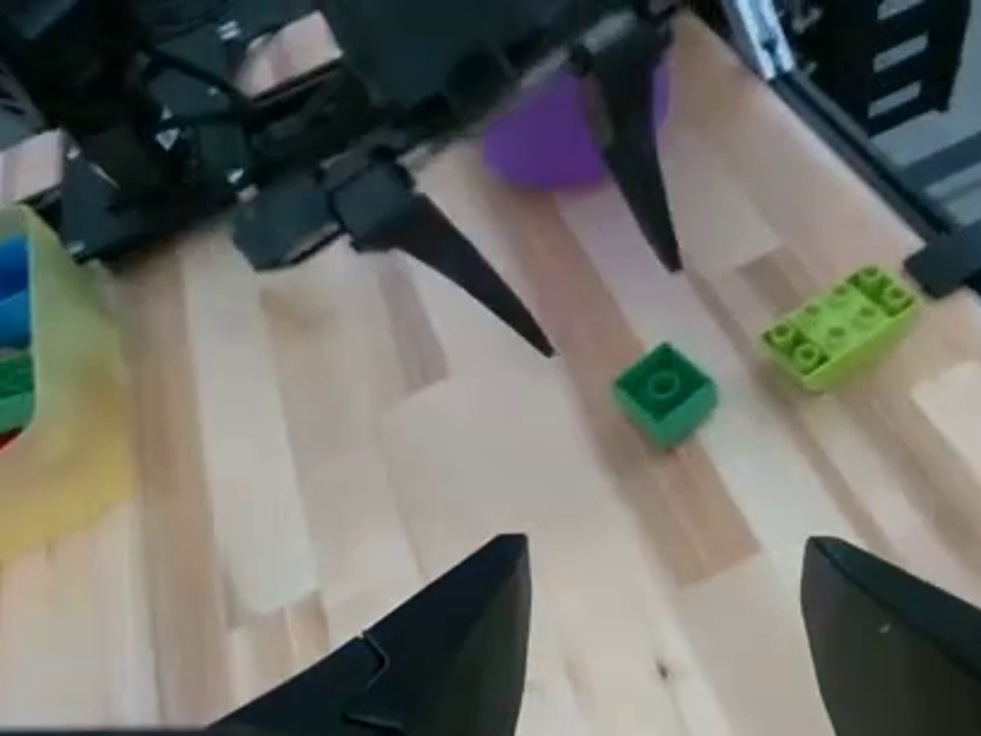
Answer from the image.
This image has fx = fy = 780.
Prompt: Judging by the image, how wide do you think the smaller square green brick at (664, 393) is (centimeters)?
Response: 4.0 cm

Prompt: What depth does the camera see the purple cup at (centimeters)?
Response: 41.0 cm

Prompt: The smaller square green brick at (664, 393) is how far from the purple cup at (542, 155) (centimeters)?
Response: 15.8 cm

